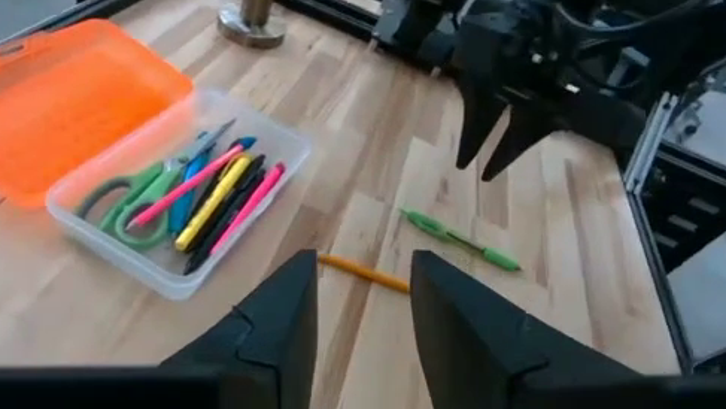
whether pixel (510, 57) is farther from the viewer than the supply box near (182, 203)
No

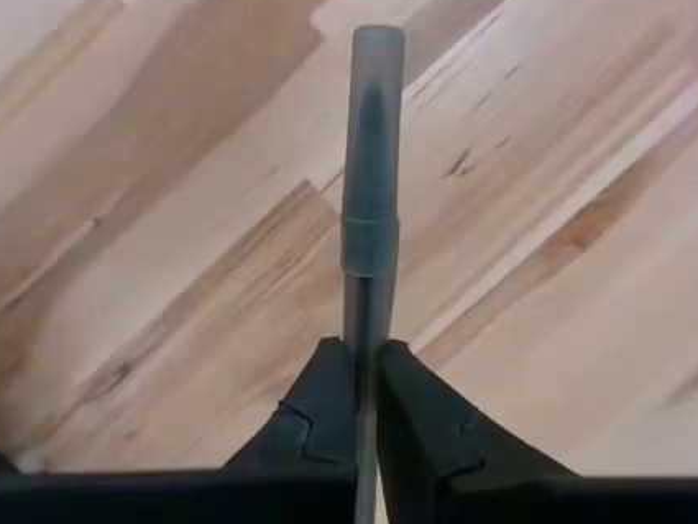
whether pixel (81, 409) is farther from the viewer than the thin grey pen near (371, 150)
Yes

